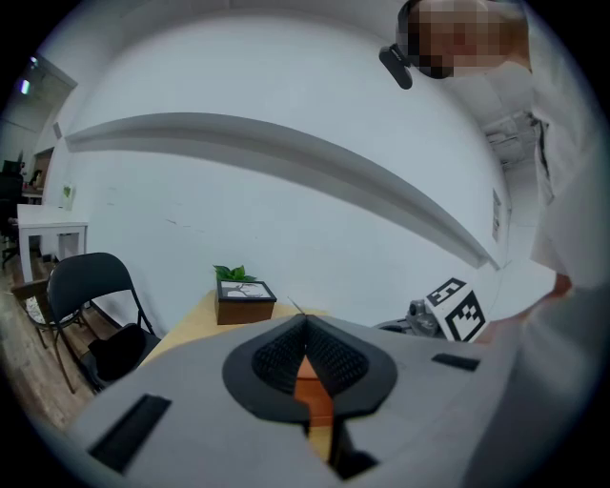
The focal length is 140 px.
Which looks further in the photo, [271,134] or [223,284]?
[271,134]

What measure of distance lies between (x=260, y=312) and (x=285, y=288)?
8.62 inches

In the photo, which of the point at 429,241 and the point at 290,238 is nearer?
the point at 290,238

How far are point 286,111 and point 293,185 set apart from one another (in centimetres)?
33.0

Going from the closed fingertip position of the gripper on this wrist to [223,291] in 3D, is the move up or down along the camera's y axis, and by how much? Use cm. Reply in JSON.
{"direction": "down", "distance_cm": 11.5}

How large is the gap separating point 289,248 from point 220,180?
0.48 meters

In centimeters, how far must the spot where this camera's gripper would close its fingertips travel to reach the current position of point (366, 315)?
86.3

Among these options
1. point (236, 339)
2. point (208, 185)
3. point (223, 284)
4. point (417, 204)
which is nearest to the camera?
point (236, 339)

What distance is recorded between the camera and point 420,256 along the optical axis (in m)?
0.83

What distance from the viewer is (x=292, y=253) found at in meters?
0.69

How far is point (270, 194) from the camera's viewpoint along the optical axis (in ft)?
2.13

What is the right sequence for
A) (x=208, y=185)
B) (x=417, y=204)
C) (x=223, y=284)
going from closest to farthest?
1. (x=223, y=284)
2. (x=208, y=185)
3. (x=417, y=204)

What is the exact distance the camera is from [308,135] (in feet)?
1.66

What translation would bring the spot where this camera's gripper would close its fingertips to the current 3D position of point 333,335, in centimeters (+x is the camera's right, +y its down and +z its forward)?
(0.8, 0.1, -3.4)

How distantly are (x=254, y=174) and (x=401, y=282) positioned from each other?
105.7cm

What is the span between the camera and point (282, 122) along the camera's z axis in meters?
0.47

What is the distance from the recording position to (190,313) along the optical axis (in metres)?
0.41

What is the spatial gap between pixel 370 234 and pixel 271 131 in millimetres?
704

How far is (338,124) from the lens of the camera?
0.52 metres

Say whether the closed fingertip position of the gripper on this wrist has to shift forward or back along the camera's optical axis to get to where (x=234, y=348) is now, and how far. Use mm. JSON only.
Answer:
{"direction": "back", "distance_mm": 55}

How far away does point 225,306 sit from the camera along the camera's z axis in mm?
415

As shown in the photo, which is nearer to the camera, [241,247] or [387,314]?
[241,247]

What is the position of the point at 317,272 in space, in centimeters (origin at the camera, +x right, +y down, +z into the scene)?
(5.8, 14.6, 71.8)

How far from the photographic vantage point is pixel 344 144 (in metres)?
0.52

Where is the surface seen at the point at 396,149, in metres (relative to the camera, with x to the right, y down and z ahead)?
(0.454, -0.474, 0.574)

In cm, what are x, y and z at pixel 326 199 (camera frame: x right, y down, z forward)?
(9.9, -21.8, 69.2)

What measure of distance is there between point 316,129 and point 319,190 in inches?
10.95
